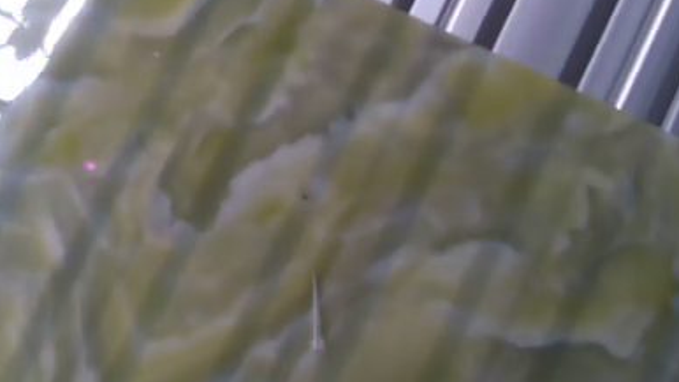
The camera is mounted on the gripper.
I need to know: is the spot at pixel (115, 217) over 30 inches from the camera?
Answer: nope
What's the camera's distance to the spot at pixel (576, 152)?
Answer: It's roughly 13.2 inches from the lens.
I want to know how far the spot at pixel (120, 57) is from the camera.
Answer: The spot at pixel (120, 57) sits about 13.7 inches away.
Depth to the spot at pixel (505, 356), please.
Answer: It's roughly 12.8 inches from the lens.
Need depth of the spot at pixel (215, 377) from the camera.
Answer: Approximately 13.0 inches.
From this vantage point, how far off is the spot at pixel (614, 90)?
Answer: The spot at pixel (614, 90) sits about 13.4 inches away.
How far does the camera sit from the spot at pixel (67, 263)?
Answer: I'd say 13.3 inches.
